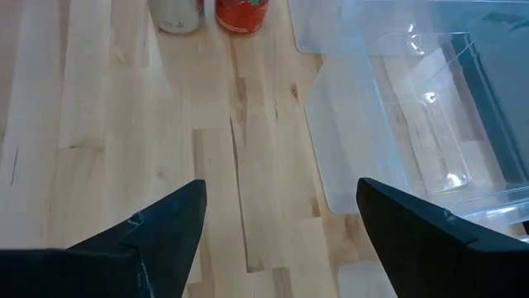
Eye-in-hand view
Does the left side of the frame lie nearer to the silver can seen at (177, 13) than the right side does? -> Yes.
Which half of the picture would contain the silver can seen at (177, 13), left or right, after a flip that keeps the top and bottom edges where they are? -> Right.
